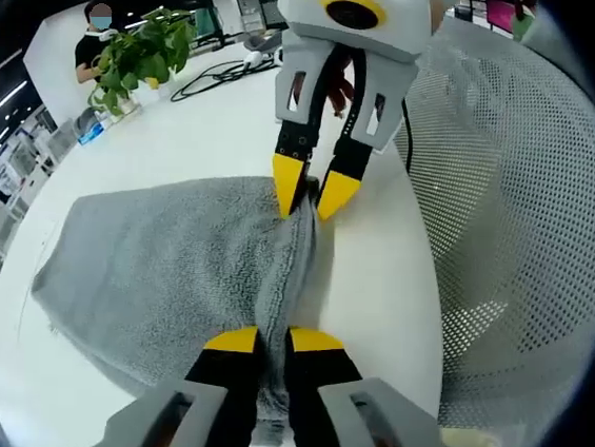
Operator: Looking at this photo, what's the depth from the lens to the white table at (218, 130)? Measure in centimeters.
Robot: Its depth is about 28 cm.
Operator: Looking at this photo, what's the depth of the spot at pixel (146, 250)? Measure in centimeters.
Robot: It's about 15 cm away.
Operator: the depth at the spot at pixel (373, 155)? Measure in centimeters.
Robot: About 21 cm.
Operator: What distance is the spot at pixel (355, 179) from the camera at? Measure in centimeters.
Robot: Roughly 14 cm.
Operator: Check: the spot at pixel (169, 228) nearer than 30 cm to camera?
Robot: Yes
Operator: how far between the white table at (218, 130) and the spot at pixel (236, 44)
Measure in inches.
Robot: That's roughly 56 in.
